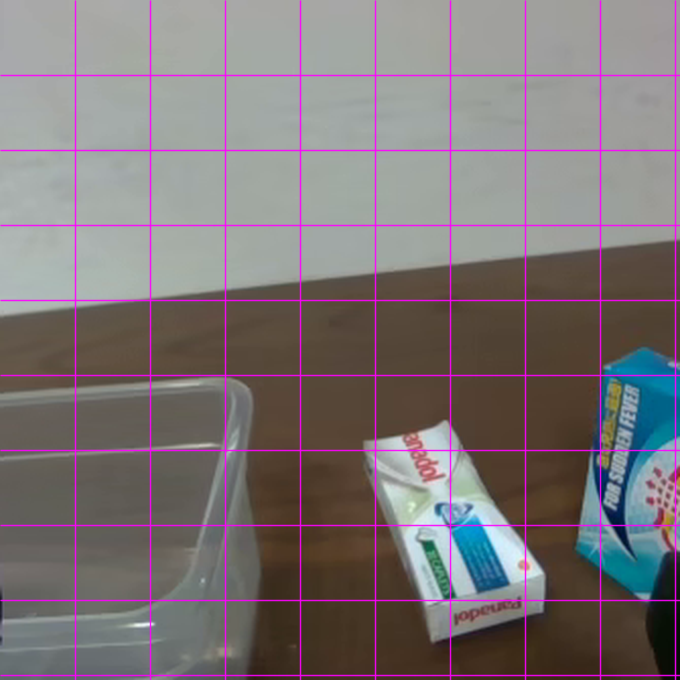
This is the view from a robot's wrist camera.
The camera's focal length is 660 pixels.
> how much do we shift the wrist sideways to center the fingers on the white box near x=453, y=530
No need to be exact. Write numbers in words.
right by six centimetres
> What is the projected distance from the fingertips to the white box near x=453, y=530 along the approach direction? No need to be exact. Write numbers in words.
sixteen centimetres
